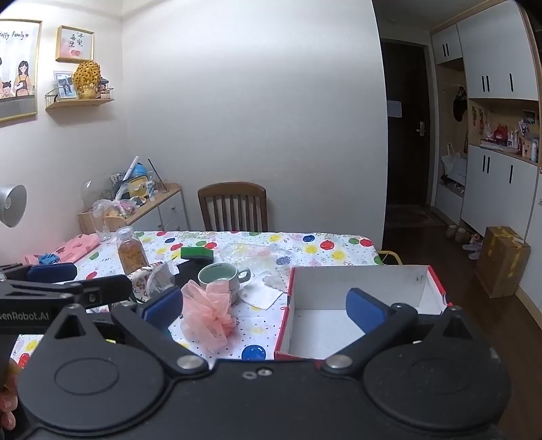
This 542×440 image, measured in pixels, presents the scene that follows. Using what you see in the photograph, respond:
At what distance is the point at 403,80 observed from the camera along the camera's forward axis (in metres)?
2.226

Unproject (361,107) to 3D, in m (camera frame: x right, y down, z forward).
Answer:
(0.518, -0.667, 1.184)

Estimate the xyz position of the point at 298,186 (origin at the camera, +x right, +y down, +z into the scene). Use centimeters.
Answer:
(18.4, -25.2, 142.7)

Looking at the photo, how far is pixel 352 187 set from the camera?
1.378 metres

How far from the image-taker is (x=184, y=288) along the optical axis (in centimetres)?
44.9

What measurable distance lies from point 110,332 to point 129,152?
1700 millimetres

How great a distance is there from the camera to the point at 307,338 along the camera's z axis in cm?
42.1

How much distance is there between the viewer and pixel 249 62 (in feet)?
3.825

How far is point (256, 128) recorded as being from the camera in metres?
1.323

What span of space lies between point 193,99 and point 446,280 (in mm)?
2120

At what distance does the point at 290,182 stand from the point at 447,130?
2.312 m

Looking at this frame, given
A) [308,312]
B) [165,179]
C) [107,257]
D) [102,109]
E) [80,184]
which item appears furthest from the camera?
[165,179]

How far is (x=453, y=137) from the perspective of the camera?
2.208 metres

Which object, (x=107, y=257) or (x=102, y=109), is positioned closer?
(x=107, y=257)

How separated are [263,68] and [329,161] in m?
0.646

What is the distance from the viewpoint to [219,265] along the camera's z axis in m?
0.561

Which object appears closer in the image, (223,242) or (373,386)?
(373,386)

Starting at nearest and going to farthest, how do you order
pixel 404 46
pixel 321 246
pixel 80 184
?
pixel 321 246, pixel 80 184, pixel 404 46

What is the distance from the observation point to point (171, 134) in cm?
139.2

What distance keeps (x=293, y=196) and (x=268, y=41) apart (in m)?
0.922

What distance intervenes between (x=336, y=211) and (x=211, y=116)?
91.8 centimetres

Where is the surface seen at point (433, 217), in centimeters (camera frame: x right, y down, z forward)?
(194.7, -15.0, 248.0)
